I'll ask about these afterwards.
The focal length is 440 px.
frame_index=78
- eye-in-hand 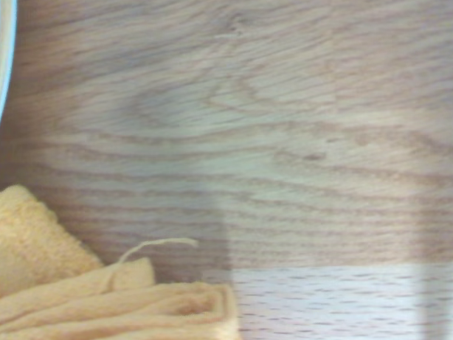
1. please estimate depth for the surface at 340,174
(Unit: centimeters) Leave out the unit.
14.7
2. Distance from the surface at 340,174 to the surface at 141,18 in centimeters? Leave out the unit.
8.6
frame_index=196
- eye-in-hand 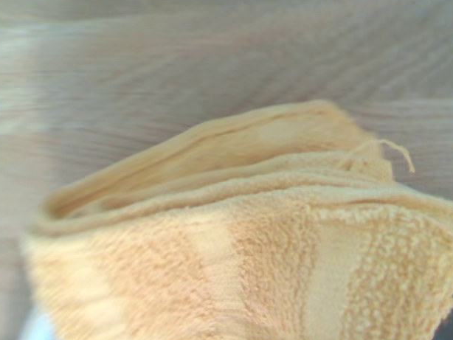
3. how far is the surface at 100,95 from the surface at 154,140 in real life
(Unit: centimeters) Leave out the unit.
3.4
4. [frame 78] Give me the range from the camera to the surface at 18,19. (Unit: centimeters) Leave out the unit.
16.1
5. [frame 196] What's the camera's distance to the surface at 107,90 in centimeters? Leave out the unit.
22.2
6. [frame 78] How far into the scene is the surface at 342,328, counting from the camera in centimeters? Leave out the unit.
14.7
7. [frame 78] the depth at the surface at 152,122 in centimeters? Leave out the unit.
15.5
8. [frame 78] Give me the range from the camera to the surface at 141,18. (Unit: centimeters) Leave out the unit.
15.5
